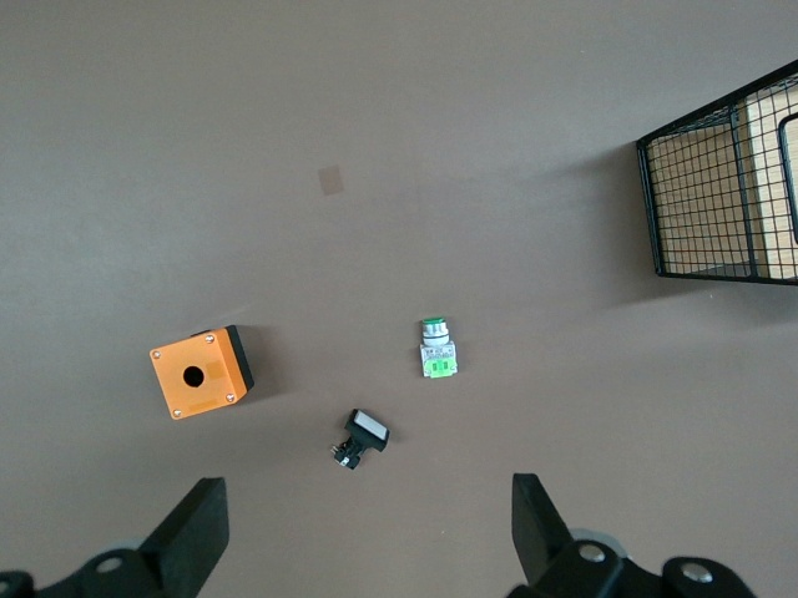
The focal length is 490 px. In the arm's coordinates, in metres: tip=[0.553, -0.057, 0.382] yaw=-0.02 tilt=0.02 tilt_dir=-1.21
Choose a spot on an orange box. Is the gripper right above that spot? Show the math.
Orange box: pixel (203, 373)
Spot straight below the gripper: (391, 322)
Error right in the image ≈ -0.191 m
Error up in the image ≈ -0.039 m
Image right, in the arm's axes = (cos(yaw), sin(yaw)) = (cos(-0.02), sin(-0.02)) = (1.000, -0.020)
Image up, in the arm's axes = (-sin(yaw), cos(yaw)) = (0.020, 1.000)
Move = error right · image right + error up · image up = -0.191 · (1.000, -0.020) + (-0.039) · (0.020, 1.000) = (-0.192, -0.035) m
Goal = tip + move = (0.553, -0.057) + (-0.192, -0.035) = (0.361, -0.092) m
Length of the move = √((-0.192)² + (-0.035)²) = 0.195 m
Lined up (within 0.02 m)? 0.195 ≥ 0.02, so no
